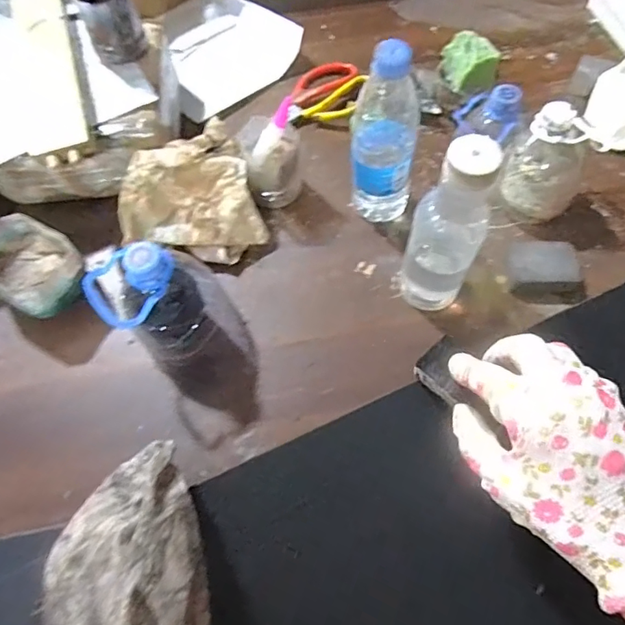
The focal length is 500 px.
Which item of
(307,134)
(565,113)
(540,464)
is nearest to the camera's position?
(540,464)

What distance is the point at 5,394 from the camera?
1.675 feet

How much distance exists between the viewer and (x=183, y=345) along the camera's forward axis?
0.48m

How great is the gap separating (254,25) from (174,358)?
21.05 inches

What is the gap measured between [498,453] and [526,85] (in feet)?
1.89

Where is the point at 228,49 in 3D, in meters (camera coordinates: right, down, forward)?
(-0.124, -0.387, 0.712)

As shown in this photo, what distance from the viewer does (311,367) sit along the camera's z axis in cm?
52.0

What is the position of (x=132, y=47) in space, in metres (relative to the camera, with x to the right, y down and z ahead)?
(-0.200, -0.296, 0.540)

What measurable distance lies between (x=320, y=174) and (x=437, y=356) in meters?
0.33

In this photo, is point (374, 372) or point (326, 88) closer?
point (374, 372)

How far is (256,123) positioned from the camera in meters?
0.54

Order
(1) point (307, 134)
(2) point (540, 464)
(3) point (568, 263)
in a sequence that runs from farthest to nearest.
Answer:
(1) point (307, 134) > (3) point (568, 263) > (2) point (540, 464)

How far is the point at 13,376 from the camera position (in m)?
0.52

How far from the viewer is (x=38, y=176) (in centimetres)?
55.3

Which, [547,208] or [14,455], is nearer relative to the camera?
[14,455]

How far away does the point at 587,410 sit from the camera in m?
0.26

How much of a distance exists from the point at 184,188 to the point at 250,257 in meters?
0.10

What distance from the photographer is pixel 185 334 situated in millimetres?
479

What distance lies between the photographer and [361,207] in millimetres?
582

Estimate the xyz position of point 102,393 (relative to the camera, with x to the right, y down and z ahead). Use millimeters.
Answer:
(-211, 81, 511)

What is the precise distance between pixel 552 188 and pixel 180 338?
1.339 ft

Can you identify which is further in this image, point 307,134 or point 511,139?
point 307,134

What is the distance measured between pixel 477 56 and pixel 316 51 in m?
0.24
